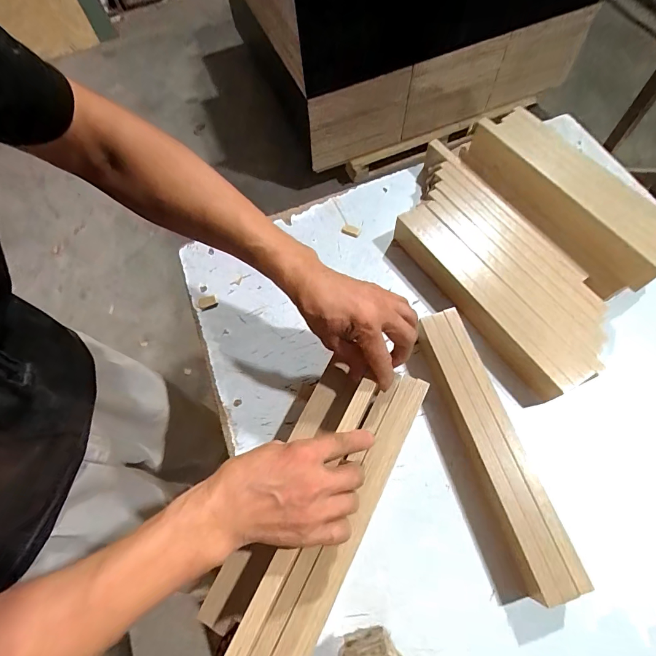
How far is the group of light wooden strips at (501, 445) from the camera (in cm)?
41.2
